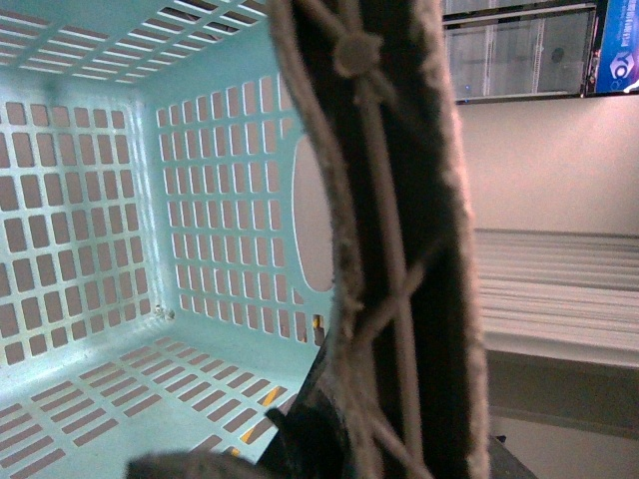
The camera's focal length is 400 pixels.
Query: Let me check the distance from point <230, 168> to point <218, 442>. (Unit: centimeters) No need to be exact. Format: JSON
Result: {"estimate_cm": 18}
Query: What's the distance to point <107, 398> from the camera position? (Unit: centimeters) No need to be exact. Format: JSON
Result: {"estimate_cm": 27}
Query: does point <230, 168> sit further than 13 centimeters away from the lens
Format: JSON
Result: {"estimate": true}
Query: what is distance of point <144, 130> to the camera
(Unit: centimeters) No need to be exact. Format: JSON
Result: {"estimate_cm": 32}
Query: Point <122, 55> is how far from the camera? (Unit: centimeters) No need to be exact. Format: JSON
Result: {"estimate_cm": 25}
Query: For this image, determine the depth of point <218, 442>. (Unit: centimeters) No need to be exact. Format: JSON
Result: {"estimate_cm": 24}
